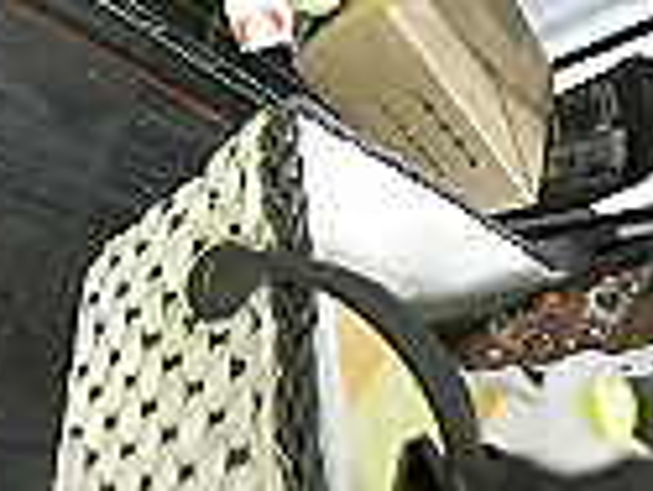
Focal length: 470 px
the spot at pixel (363, 28) distance to camera:
19 in.
the spot at pixel (430, 143) distance to camera:
22 in.
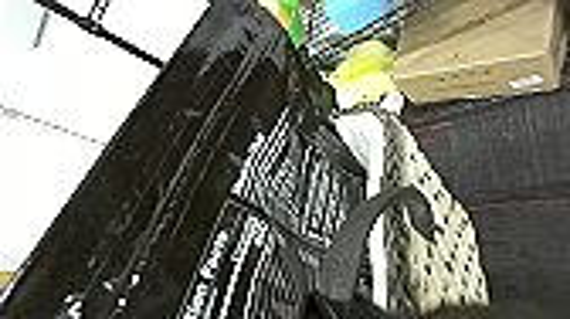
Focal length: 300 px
the spot at pixel (405, 69) distance to camera:
24 in.
the spot at pixel (497, 55) distance to camera:
19 in.
